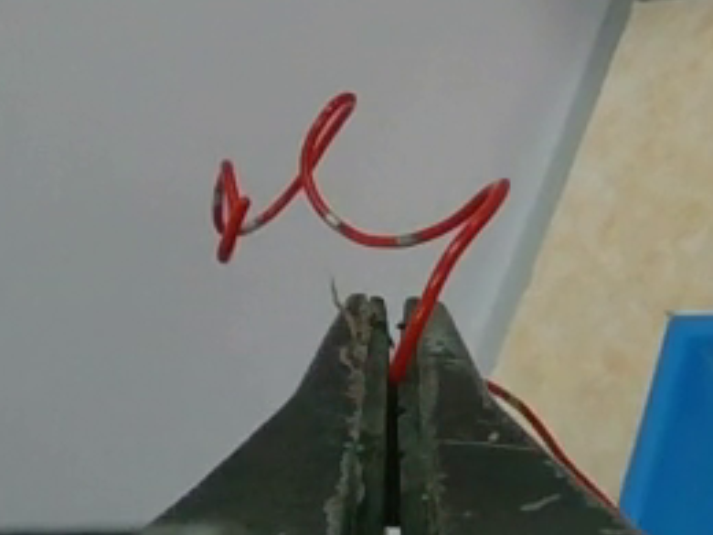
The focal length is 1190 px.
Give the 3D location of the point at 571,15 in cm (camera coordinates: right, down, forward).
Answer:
(15.2, -17.8, 82.0)

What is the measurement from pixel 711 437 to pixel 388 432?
430 millimetres

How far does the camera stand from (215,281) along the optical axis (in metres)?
0.608

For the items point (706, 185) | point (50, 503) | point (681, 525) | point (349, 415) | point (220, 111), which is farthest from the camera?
point (706, 185)

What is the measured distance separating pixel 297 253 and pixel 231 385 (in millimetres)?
80

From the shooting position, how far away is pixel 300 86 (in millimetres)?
646

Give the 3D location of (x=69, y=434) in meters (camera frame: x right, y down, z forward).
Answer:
(-0.130, 0.075, 0.553)

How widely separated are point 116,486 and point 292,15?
0.262 m

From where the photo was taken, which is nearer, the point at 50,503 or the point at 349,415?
the point at 349,415

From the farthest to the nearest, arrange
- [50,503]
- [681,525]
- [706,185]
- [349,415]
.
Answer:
[706,185] → [50,503] → [681,525] → [349,415]

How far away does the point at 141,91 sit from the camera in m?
0.574

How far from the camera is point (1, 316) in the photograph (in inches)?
20.73

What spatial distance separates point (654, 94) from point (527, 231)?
0.395 ft

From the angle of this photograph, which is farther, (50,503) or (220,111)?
(220,111)

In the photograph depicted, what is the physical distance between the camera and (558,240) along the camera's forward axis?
2.414 ft

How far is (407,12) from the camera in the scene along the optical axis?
0.704 meters

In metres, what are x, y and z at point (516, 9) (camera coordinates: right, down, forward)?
(0.107, -0.172, 0.776)

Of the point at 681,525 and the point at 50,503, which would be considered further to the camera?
the point at 50,503

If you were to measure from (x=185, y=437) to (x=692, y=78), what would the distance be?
38.8cm

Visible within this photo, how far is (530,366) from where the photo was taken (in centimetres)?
69.4

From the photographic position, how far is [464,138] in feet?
2.429

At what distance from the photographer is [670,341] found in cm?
49.9

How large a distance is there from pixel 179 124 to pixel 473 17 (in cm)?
24.2
